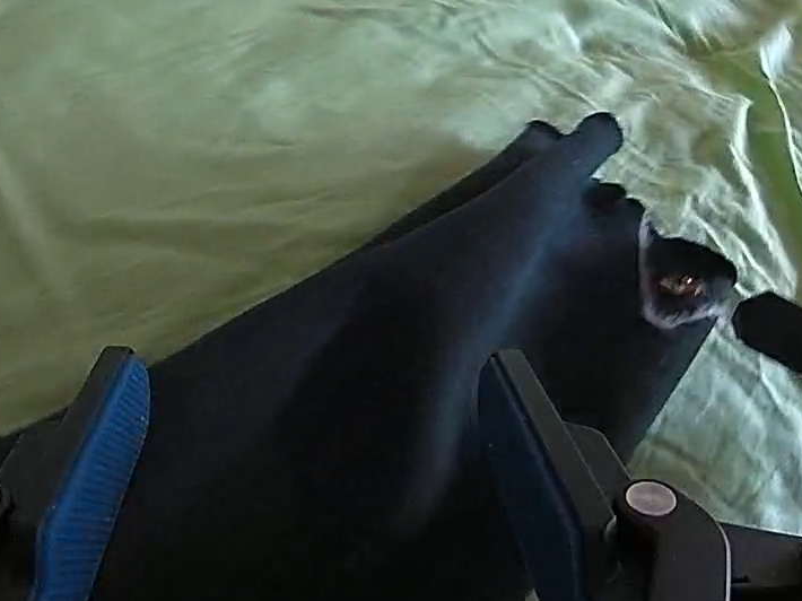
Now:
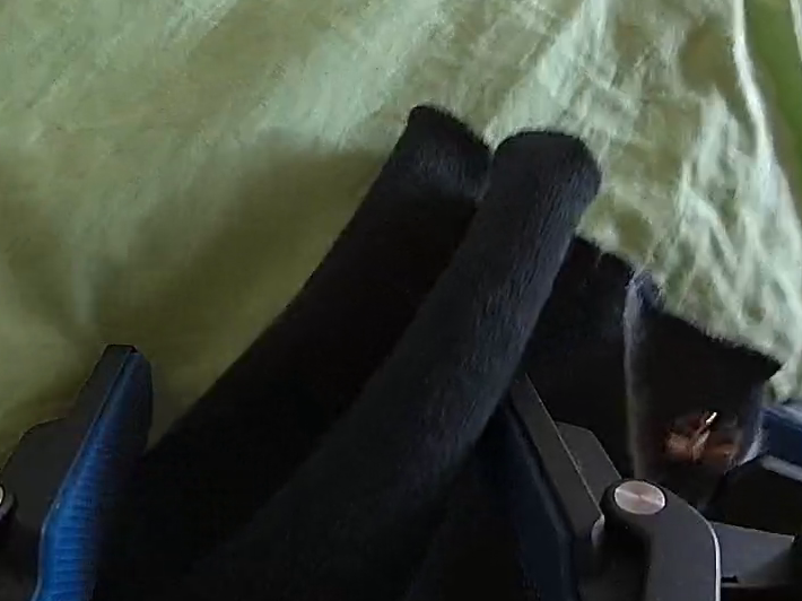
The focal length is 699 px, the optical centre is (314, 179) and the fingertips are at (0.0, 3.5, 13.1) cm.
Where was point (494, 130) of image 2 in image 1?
[567, 130]
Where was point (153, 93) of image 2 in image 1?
[397, 102]
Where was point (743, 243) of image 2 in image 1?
[734, 247]
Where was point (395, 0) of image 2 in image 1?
[515, 93]
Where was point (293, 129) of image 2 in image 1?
[463, 131]
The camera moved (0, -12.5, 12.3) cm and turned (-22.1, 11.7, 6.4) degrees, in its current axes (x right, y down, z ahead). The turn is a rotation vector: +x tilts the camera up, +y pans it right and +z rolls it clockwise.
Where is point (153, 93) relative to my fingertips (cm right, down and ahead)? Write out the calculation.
Match in image 1: (397, 102)
Lens distortion: small
Corrected for the turn = (397, 102) rotated by (22.1, -11.7, -6.4) degrees = (227, -200)
Shift in y = -200 - 93 = -293 px
Pixels from centre = -200 - 179 = -379 px
Depth = (focal length × move down - pixels from centre × move ahead) / shift = (699 × (-12.5) - (-379) × 12.3) / (-293) = (-8737.5 - (-4661.7)) / (-293) = -4075.8 / (-293) = 13.9 cm
Right of the camera = (x - centre x) × depth / focal length = (153 - 314) × 13.9 / 699 = -3.2 cm
Down from the camera = (y - centre y) × depth / focal length = (93 - 179) × 13.9 / 699 = -1.7 cm
Offset = (right, down, depth) - fingertips = (-3.2, -1.7, 13.9) - (0.0, 3.5, 13.1) = (-3.2, -5.2, 0.8) cm
Between the fingers? no
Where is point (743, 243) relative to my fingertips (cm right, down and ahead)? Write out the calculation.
Match in image 1: (734, 247)
Lens distortion: significant, but it mostly cancels in the depth
Corrected for the turn = (734, 247) rotated by (22.1, -11.7, -6.4) degrees = (562, -61)
Shift in y = -61 - 243 = -304 px
Pixels from centre = -61 - 179 = -240 px
Depth = (focal length × move down - pixels from centre × move ahead) / shift = (699 × (-12.5) - (-240) × 12.3) / (-304) = (-8737.5 - (-2952)) / (-304) = -5785.5 / (-304) = 19.0 cm
Right of the camera ≈ 13.6 cm
Down from the camera ≈ 2.0 cm
Offset = (right, down, depth) - fingertips = (13.6, 2.0, 19.0) - (0.0, 3.5, 13.1) = (13.6, -1.5, 5.9) cm
Between the fingers? no
